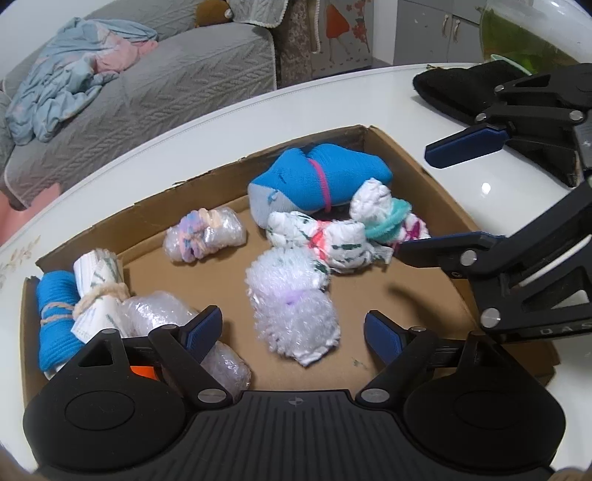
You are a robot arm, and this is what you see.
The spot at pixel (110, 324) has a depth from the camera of 0.14 metres.
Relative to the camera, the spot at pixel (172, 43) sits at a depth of 0.85 metres.
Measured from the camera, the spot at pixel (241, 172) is 0.20 metres away.
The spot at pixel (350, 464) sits 0.04 metres from the camera.
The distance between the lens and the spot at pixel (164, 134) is 0.31 metres.
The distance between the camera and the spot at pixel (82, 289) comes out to 0.15 metres.
